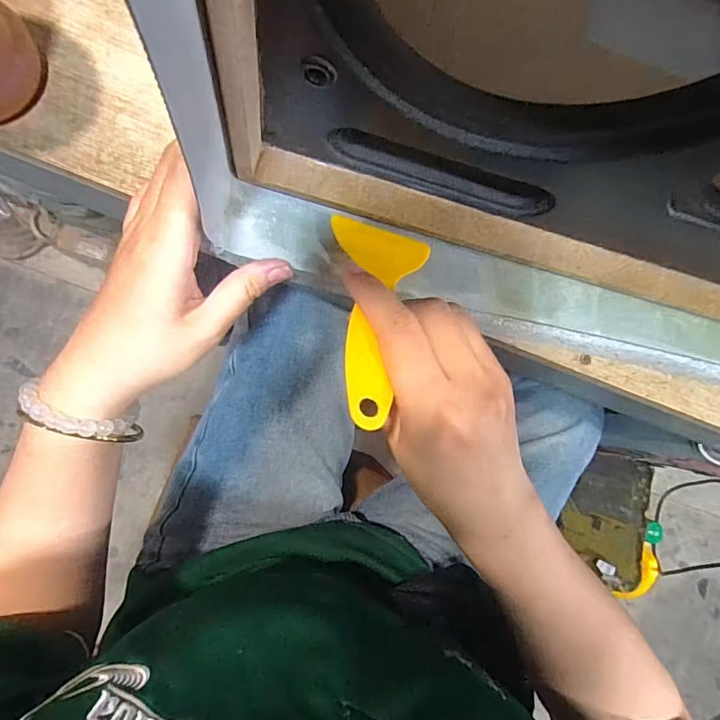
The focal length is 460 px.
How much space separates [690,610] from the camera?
4.060ft

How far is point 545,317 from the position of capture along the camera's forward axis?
26.3 centimetres

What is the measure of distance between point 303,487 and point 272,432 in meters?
0.068

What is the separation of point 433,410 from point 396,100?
126mm

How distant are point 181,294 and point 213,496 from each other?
0.273m

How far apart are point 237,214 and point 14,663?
22.4cm

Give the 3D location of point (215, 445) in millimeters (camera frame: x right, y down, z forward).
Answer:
(-138, 81, 439)

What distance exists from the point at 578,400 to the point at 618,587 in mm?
509

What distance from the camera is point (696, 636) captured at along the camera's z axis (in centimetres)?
124.2

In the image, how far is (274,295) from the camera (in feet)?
1.381

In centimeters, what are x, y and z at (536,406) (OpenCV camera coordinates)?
(20.4, 5.4, 53.1)

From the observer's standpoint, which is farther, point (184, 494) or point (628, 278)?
point (184, 494)

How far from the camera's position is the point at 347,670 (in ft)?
0.756

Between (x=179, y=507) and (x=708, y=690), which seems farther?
(x=708, y=690)

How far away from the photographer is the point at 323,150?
23.3cm

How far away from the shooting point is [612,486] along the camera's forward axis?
94.7 centimetres

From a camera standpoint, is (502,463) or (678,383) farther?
(678,383)

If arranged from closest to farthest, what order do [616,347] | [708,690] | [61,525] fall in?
1. [61,525]
2. [616,347]
3. [708,690]

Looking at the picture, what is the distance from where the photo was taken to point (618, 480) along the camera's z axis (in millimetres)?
924

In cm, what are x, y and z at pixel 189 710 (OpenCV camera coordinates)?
(-6.7, 13.7, 18.0)

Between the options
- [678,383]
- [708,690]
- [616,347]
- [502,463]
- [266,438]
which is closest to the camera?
[502,463]

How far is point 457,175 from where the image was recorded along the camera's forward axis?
0.243m

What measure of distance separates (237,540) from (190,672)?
235 millimetres
